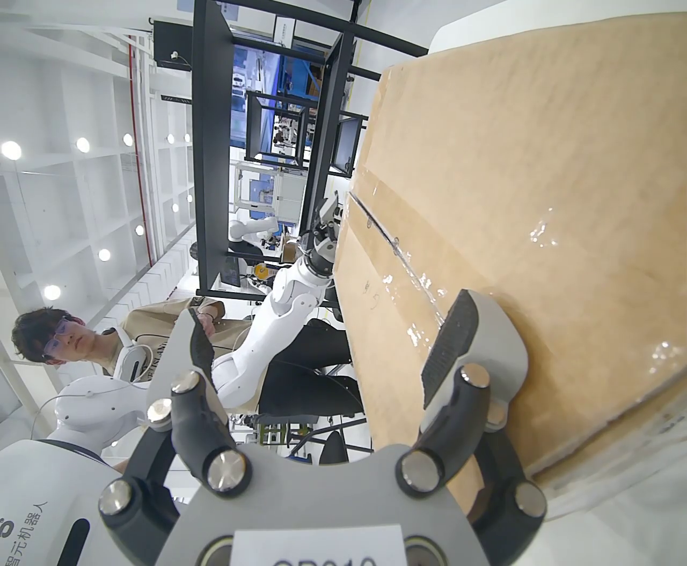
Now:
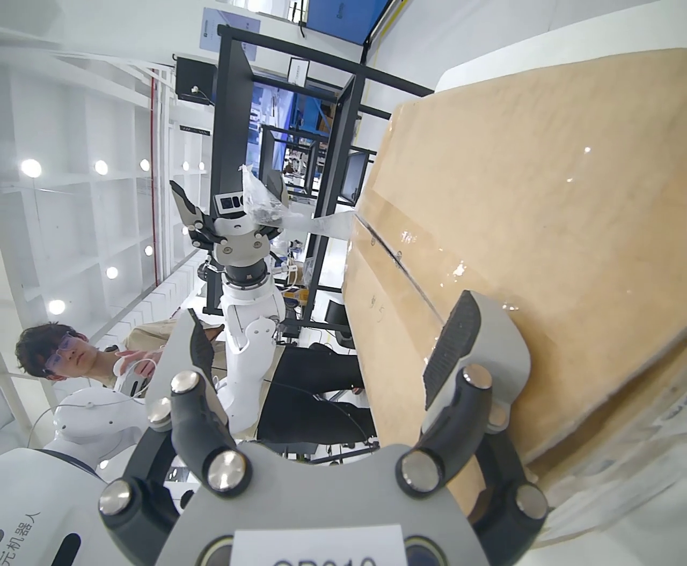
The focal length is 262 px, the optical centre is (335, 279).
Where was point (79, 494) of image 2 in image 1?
[84, 481]
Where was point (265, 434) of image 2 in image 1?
[266, 409]
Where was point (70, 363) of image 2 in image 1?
[68, 347]
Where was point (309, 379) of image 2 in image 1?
[307, 356]
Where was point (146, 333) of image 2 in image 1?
[145, 312]
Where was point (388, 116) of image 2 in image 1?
[378, 78]
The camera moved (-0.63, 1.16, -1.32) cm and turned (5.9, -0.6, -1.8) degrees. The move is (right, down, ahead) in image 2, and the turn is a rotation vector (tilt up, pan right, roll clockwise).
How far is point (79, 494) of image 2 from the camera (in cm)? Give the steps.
Match in image 1: (84, 481)
Lens distortion: too large to triangulate
Depth ≈ 32.5 cm
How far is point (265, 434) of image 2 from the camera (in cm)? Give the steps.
Match in image 1: (266, 409)
Lens distortion: small
With the camera's turn undone = (266, 409) rotated by (-5.9, 0.6, 1.8) degrees = (260, 442)
Parallax in y = 442 - 434 = 8 px, too small to triangulate
Depth ≈ 89.4 cm
